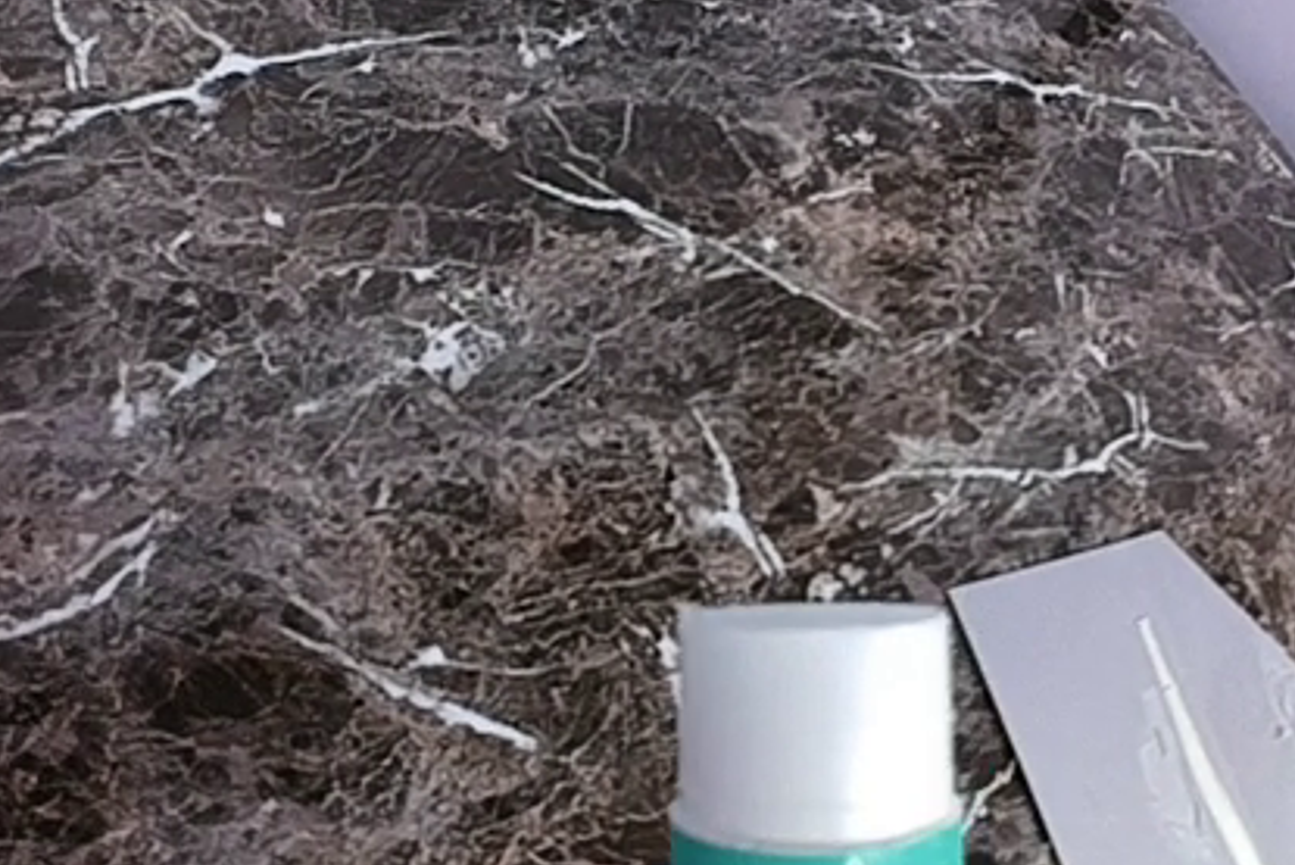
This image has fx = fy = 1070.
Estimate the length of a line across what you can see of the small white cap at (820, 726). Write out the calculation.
Real span ≈ 2.0 cm
Edge pixels: (681, 726), (953, 726)
Span in pixels = 953 − 681 = 272 px
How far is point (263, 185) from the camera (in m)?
0.369
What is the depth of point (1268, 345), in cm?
61.7
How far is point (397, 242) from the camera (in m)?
0.384
